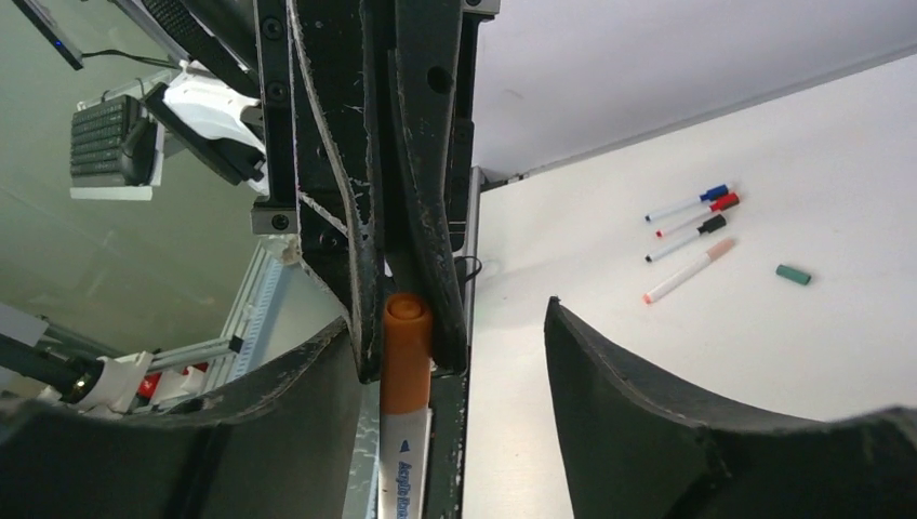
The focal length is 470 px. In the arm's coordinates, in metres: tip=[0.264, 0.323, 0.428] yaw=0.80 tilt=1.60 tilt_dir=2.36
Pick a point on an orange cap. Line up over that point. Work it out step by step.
Orange cap: pixel (407, 351)
Going straight down, the gripper lands at: (457, 312)
Offset right in the image ~ 0.004 m
Offset up in the image ~ -0.032 m
Image right, in the arm's axes = (cos(yaw), sin(yaw)) = (cos(0.80), sin(0.80)) = (0.697, 0.717)
Image up, in the arm's axes = (-sin(yaw), cos(yaw)) = (-0.717, 0.697)
Move = offset right * image right + offset up * image up = 0.004 * (0.697, 0.717) + (-0.032) * (-0.717, 0.697) = (0.026, -0.019) m
Target = tip + move = (0.264, 0.323) + (0.026, -0.019) = (0.290, 0.304) m
Length of the move = sqrt(0.026**2 + (-0.019)**2) = 0.032 m
Lined up before moving (within 0.02 m)? 0.032 >= 0.02, so no
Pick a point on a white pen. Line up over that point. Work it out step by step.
White pen: pixel (408, 460)
Going straight down, the gripper lands at: (457, 312)
Offset right in the image ~ -0.011 m
Offset up in the image ~ -0.046 m
Image right, in the arm's axes = (cos(yaw), sin(yaw)) = (cos(0.80), sin(0.80)) = (0.697, 0.717)
Image up, in the arm's axes = (-sin(yaw), cos(yaw)) = (-0.717, 0.697)
Move = offset right * image right + offset up * image up = -0.011 * (0.697, 0.717) + (-0.046) * (-0.717, 0.697) = (0.025, -0.040) m
Target = tip + move = (0.264, 0.323) + (0.025, -0.040) = (0.289, 0.283) m
Length of the move = sqrt(0.025**2 + (-0.040)**2) = 0.047 m
Lined up before moving (within 0.02 m)? 0.047 >= 0.02, so no
